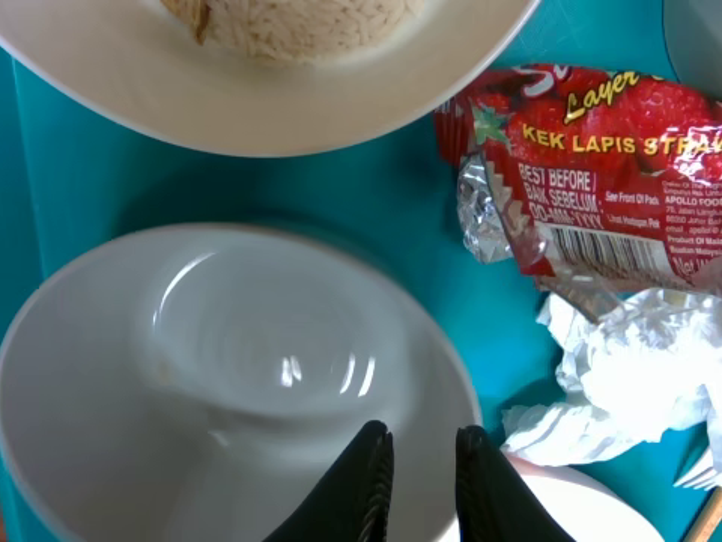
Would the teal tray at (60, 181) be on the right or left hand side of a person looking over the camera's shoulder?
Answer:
left
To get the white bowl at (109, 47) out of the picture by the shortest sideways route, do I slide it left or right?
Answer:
left
